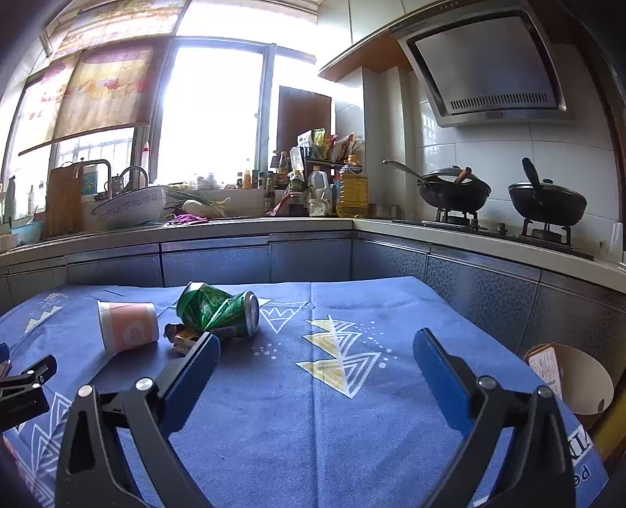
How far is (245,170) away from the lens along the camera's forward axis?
50.00 inches

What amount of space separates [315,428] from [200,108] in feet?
5.31

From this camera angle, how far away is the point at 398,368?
231 mm

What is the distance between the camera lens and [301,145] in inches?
49.52

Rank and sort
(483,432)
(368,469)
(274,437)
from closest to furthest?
1. (483,432)
2. (368,469)
3. (274,437)

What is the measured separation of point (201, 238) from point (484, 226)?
1.22 m

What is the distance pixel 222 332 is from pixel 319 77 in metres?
1.78

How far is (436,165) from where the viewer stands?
44.71 inches

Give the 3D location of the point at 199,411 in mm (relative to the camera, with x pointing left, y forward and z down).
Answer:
(108, 176, 133)

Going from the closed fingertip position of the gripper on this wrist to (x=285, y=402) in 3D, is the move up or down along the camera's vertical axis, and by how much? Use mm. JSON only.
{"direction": "down", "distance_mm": 90}

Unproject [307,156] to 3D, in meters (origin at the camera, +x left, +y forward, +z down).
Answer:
(0.044, 1.235, -0.621)

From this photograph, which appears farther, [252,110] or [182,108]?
[252,110]

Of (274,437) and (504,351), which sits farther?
(504,351)

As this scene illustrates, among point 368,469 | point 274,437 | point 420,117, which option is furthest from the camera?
point 420,117

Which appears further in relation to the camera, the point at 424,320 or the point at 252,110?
the point at 252,110

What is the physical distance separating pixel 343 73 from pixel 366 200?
3.174 feet

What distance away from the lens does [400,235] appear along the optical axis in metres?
0.79

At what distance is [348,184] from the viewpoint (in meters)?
1.18

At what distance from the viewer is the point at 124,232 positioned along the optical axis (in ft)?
1.89

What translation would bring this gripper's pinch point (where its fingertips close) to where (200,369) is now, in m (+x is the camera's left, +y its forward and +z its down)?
(0.049, -0.043, 0.006)

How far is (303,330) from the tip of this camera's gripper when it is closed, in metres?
0.19

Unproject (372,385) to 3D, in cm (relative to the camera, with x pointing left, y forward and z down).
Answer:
(-5.7, 21.8, 11.8)

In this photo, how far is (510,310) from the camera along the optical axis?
472mm

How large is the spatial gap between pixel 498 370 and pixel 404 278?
1.088ft

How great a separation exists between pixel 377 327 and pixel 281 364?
0.15 metres

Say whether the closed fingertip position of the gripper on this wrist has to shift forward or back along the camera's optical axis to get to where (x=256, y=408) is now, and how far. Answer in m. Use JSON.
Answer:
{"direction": "forward", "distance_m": 0.061}

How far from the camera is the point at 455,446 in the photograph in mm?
132
